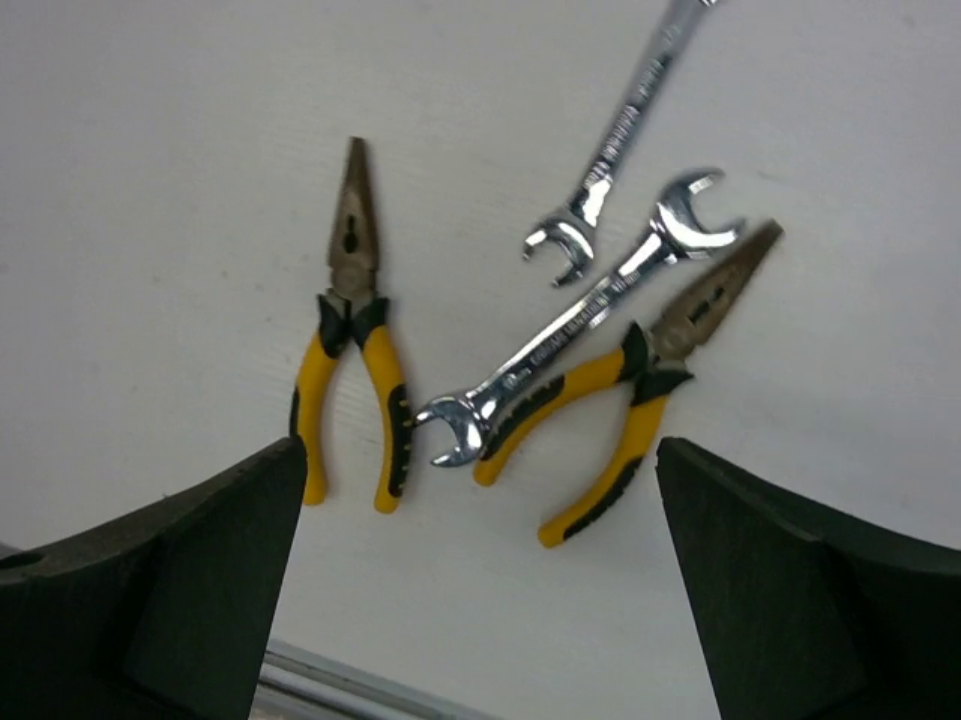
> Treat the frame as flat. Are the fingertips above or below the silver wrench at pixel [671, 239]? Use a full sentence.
The fingertips appear below the silver wrench at pixel [671, 239] in the frame.
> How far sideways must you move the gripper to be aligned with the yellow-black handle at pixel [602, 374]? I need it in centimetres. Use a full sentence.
The left-right offset of the yellow-black handle at pixel [602, 374] with respect to the end effector is 5.0 cm to the right.
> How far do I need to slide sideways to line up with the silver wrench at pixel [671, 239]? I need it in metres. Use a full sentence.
With respect to the gripper tips, the lateral displacement of the silver wrench at pixel [671, 239] is 0.079 m to the right.
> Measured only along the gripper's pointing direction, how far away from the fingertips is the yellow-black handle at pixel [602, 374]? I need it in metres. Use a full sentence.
The approach depth from the fingertips to the yellow-black handle at pixel [602, 374] is about 0.076 m.
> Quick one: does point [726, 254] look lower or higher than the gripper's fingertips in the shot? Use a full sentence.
In the shot, point [726, 254] appears higher than the gripper's fingertips.
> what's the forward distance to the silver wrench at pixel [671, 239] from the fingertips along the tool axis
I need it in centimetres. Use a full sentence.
The fingertips would come level with the silver wrench at pixel [671, 239] after a forward move of 11.7 cm.
